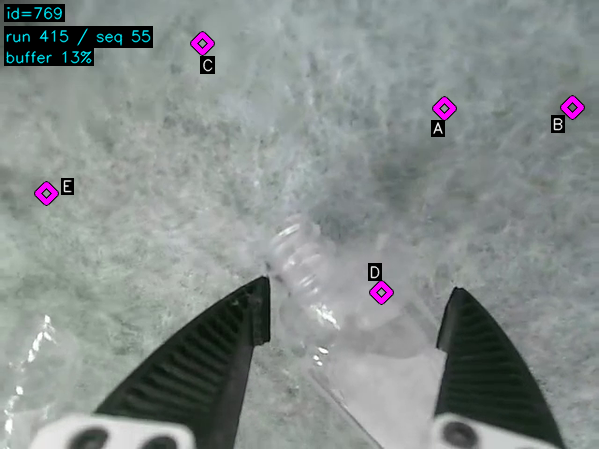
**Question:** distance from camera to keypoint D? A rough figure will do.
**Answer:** 15 cm

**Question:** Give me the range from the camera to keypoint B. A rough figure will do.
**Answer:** 11 cm

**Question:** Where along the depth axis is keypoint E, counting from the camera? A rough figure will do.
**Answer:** 14 cm

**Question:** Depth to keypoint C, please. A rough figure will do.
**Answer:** 11 cm

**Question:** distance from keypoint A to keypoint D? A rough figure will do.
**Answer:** 7 cm

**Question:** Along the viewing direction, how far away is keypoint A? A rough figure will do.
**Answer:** 12 cm

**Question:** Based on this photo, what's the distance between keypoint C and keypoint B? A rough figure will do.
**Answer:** 10 cm

